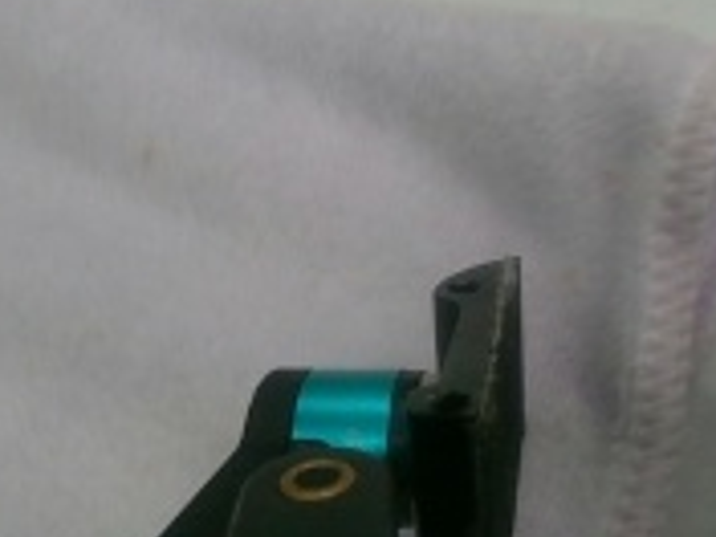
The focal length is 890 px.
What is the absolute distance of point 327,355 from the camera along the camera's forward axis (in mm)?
115

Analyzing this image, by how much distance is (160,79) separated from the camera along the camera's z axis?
0.171 m

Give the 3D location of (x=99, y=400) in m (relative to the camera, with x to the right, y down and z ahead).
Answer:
(-0.037, 0.020, 0.143)

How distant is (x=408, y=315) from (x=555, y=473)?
0.099 ft

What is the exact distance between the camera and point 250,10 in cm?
16.6

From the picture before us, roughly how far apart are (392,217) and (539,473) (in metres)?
0.046

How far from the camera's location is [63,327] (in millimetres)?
153

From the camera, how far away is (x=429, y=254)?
11.8 centimetres

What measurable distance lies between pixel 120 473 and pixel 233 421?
0.81 inches

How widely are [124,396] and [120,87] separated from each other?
0.062m

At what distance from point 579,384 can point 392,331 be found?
0.027 metres

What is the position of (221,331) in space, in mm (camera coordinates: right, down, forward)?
(-19, 10, 140)

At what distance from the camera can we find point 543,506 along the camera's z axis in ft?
0.299

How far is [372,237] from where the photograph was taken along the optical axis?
0.410 feet

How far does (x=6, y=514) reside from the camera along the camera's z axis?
0.139 m

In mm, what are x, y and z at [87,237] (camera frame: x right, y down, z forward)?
(-44, -5, 162)

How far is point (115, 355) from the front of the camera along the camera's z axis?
146mm

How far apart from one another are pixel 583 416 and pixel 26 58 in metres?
0.141
